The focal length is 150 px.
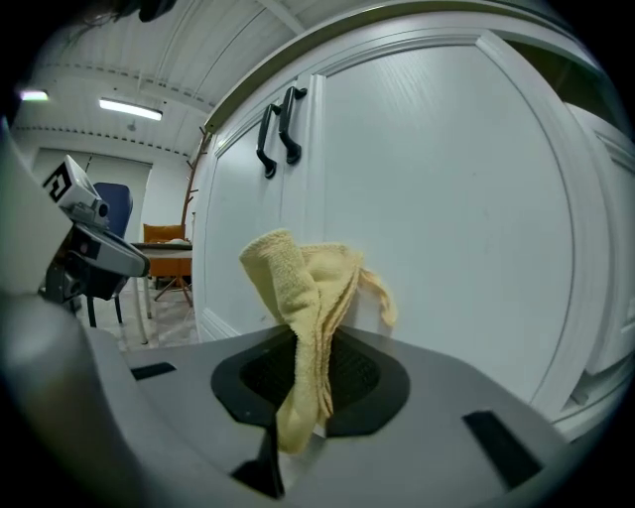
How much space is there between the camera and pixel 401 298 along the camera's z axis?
88 mm

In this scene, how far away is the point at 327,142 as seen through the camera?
12.1 cm

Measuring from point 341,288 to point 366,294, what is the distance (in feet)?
0.10

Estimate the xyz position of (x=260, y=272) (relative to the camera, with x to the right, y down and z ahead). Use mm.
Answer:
(-39, 14, 99)

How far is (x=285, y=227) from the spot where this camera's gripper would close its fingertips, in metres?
0.09

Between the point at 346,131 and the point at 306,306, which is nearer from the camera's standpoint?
the point at 306,306

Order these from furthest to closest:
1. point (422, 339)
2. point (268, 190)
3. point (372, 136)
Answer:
point (268, 190) → point (372, 136) → point (422, 339)

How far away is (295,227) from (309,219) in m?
0.02

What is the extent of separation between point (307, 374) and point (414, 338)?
7.3cm

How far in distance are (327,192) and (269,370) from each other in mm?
127

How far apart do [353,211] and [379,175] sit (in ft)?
0.11

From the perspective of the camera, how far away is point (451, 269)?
7.2 cm

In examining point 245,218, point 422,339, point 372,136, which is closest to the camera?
point 422,339

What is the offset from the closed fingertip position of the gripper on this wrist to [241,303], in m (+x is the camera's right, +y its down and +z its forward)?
(-0.098, 0.018, 0.082)

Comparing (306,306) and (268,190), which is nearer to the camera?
(306,306)

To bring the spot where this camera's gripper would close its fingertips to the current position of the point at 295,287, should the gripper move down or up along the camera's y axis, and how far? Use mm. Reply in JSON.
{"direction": "up", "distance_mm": 31}

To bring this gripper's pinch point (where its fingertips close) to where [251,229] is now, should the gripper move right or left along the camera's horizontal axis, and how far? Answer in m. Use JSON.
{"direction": "left", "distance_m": 0.076}

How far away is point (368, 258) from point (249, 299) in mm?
154

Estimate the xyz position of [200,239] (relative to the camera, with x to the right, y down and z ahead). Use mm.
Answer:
(-270, -28, 295)

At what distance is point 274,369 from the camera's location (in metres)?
0.07

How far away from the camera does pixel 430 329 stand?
0.251 feet

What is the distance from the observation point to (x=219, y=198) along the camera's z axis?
245mm

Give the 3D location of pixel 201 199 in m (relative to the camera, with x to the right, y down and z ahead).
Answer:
(-0.291, -0.131, 0.311)

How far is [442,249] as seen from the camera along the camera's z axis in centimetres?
7.6

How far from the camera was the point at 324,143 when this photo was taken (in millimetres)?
123

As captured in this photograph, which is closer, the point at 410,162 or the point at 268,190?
the point at 410,162

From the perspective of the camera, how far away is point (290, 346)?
0.08 metres
